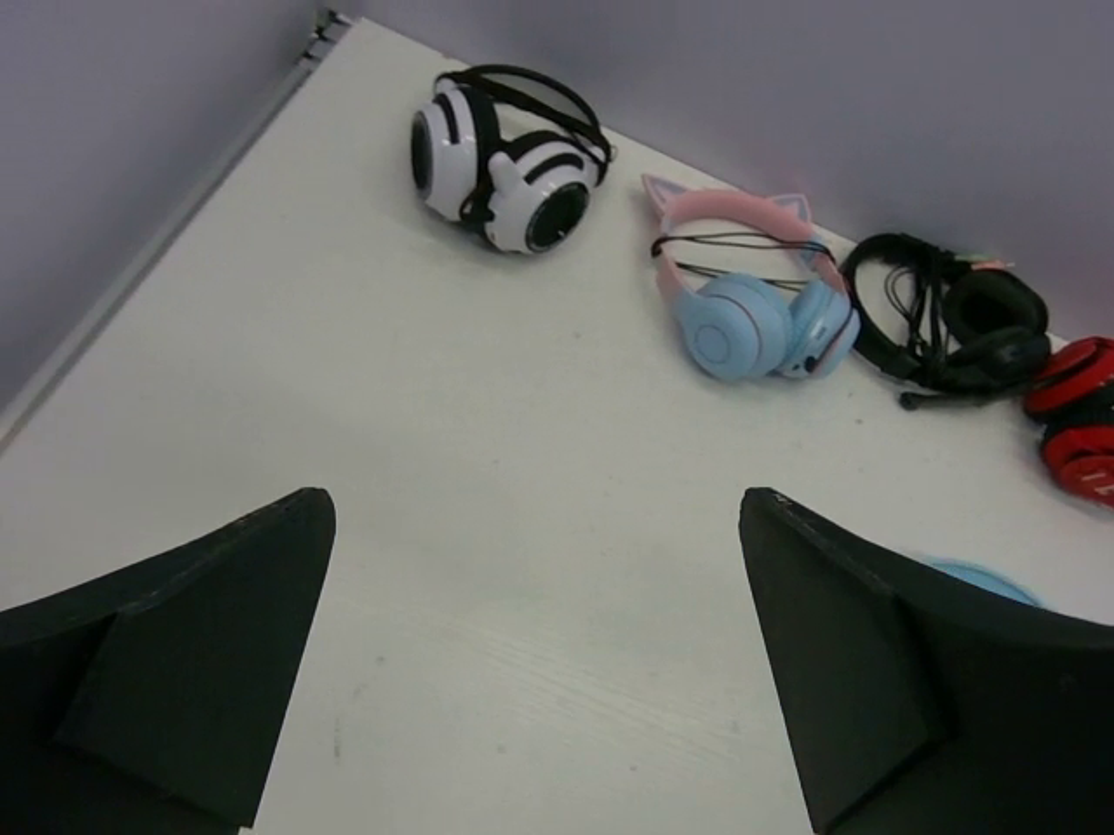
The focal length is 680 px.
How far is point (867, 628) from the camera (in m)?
0.09
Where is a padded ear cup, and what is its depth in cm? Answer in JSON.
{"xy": [737, 322], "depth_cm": 50.9}
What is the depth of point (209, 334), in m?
0.48
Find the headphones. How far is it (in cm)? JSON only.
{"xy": [519, 192], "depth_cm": 49.4}
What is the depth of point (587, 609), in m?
0.47
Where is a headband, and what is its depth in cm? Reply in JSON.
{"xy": [775, 216], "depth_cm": 63.3}
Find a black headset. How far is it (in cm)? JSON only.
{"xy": [977, 305], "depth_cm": 63.5}
